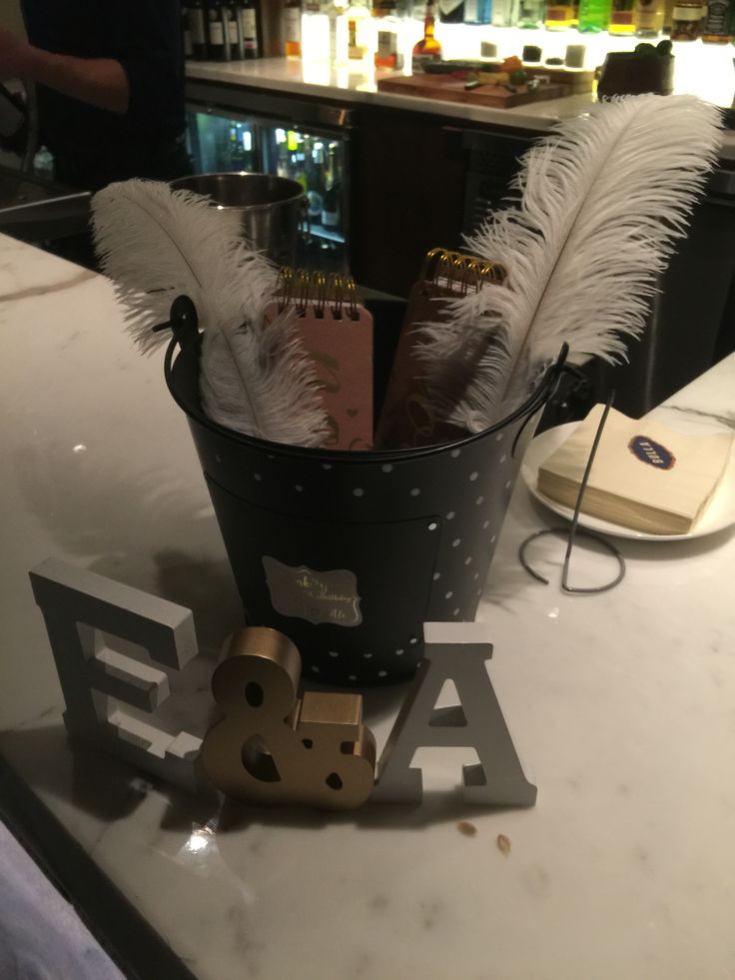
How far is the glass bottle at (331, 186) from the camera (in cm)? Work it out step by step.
Endpoints: (335, 143), (331, 229)
Physical size ≈ 32.1 cm
Size in pixels = √((335 - 331)² + (229 - 143)²) = 86 px
Focal length ≈ 820 px
Depth = focal length · physical size / size in pixels = 820 · 32.1 / 86 = 306.1 cm
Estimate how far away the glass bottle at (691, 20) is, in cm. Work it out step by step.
Endpoints: (688, 0), (688, 41)
Physical size ≈ 13.0 cm
Size in pixels = 41 - 0 = 41 px
Depth = focal length · physical size / size in pixels = 820 · 13.0 / 41 = 260.0 cm
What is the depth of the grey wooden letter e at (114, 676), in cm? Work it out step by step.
Endpoints: (30, 571), (199, 787)
Physical size ≈ 15.4 cm
Size in pixels = √((199 - 30)² + (787 - 571)²) = 274 px
Depth = focal length · physical size / size in pixels = 820 · 15.4 / 274 = 46.1 cm
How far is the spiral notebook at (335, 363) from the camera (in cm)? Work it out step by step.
Endpoints: (302, 270), (366, 450)
Physical size ≈ 12.9 cm
Size in pixels = √((366 - 302)² + (450 - 270)²) = 191 px
Depth = focal length · physical size / size in pixels = 820 · 12.9 / 191 = 55.4 cm
